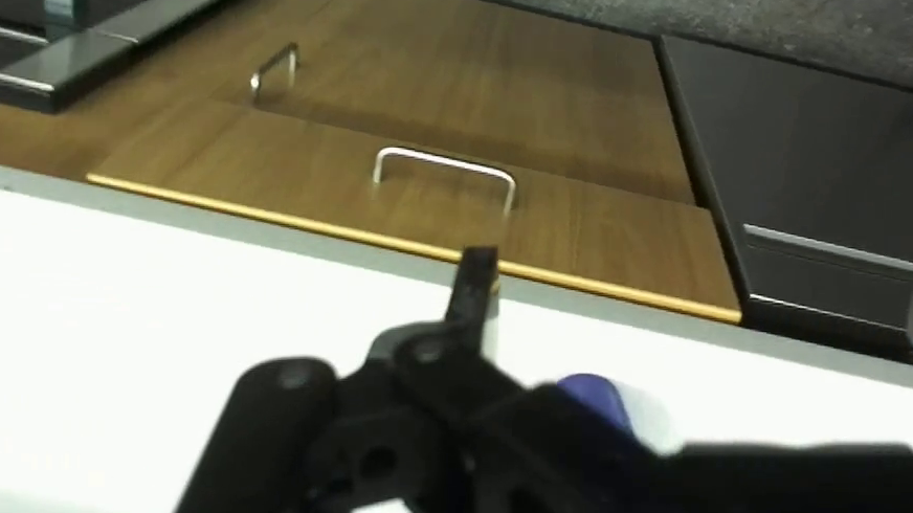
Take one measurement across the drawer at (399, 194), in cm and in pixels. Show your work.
Physical span ≈ 44.9 cm
Opposite edges: (135, 137), (724, 266)
Span in the image = √((724 - 135)² + (266 - 137)²) = 603 px
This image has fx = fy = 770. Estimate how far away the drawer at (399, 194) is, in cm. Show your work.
Depth = focal length × physical span / span in the image = 770 × 44.9 / 603 = 57.3 cm
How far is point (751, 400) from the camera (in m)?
0.52
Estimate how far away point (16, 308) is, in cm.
51.9
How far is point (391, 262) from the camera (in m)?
0.50
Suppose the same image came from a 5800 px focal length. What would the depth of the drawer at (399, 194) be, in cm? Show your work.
Depth = focal length × physical span / span in the image = 5800 × 44.9 / 603 = 431.9 cm
